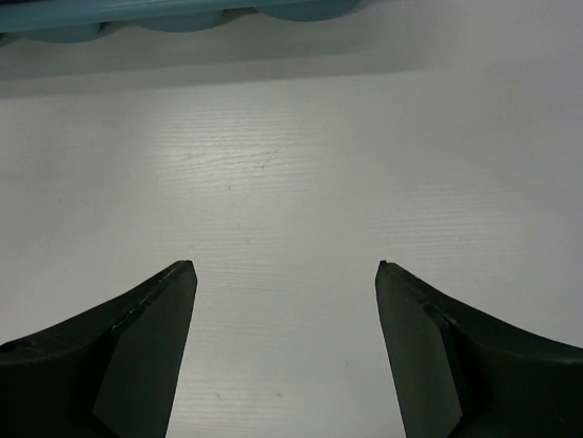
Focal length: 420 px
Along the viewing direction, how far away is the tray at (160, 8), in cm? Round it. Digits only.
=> 30
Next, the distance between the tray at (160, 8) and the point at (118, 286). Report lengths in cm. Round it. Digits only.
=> 24
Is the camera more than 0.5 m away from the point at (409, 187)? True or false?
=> False
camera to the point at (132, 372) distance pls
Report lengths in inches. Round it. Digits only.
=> 4
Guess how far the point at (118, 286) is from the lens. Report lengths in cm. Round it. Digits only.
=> 38
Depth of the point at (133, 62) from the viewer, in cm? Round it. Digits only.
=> 40
